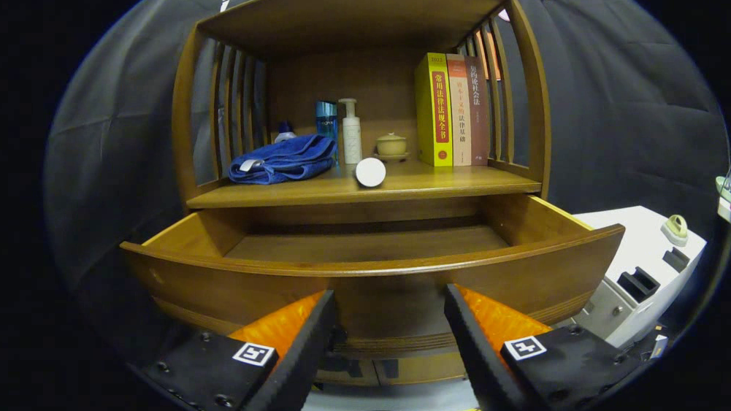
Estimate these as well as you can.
distance from camera to point <439, 289>:
14 centimeters
the countertop @ <426, 183> depth estimate:
30 centimeters
distance camera to the wooden drawer @ <383, 279>:
14 centimeters
the blue towel @ <282, 160> camera distance:
38 centimeters
estimated 3D distance, the countertop @ <426, 183> to the wooden drawer @ <383, 279>:
20 centimeters
point <572, 160> distance to camera:
75 centimeters
